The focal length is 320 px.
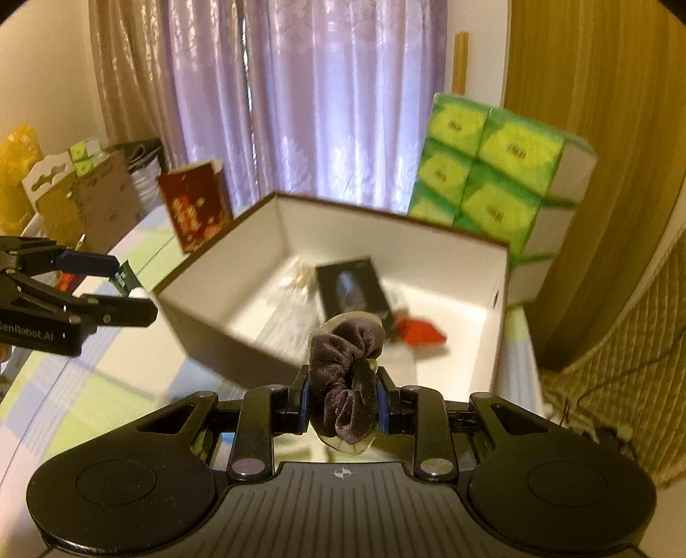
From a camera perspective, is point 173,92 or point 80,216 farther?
point 173,92

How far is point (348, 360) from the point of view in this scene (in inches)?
4.93

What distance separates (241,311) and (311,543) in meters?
0.426

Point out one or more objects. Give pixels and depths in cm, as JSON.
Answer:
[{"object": "table", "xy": [86, 399], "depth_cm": 32.3}]

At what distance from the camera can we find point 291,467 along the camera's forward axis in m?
0.057

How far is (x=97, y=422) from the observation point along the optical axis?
0.302 meters

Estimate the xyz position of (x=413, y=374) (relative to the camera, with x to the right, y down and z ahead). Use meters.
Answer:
(0.078, 0.085, 0.342)

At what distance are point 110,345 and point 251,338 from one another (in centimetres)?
23.9

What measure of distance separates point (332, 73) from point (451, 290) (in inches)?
45.94

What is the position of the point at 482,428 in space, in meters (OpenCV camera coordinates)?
(0.036, 0.034, 0.073)

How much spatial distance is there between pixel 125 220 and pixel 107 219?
13.5 cm

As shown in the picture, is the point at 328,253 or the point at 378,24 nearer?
the point at 328,253

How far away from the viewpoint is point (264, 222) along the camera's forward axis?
0.460m

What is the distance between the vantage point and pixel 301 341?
14.77 inches

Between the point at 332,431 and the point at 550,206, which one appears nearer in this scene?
the point at 332,431

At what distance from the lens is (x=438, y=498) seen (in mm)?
48

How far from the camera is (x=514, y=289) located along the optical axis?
397 millimetres

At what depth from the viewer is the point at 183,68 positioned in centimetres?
109.4
